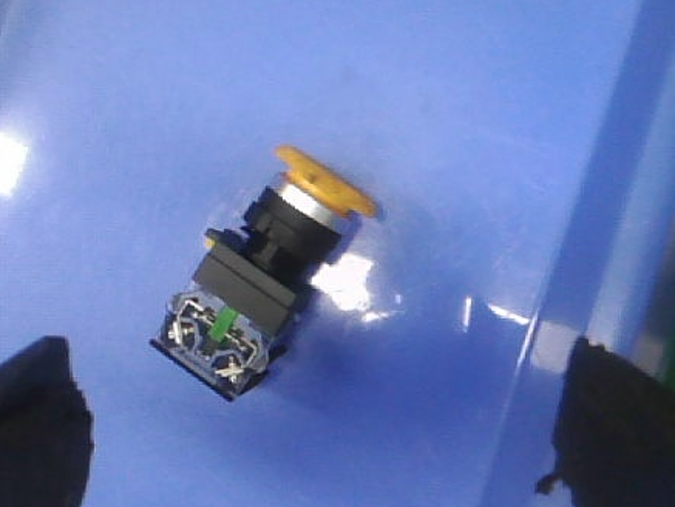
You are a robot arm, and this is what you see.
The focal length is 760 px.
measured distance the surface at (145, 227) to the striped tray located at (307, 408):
No striped tray in this image.
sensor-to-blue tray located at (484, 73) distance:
0.258 m.
